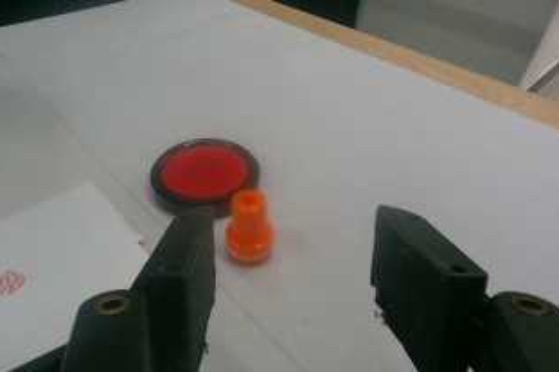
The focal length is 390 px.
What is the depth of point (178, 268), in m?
0.074
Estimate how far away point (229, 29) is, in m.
0.461
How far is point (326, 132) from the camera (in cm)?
30.5
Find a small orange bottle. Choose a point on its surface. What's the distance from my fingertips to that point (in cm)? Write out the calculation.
Where the fingertips would meet: pixel (290, 238), depth ≈ 11.2 cm
Small orange bottle: pixel (248, 229), depth ≈ 19.6 cm
Forward = object depth - fingertip depth = 19.6 - 11.2 = 8.4 cm
Right of the fingertips ≈ -1.4 cm
Down from the fingertips ≈ 0.0 cm
Straight-line distance = √(forward² + right² + down²) = √(8.4² + (-1.4)² + 0.0²) = 8.5 cm
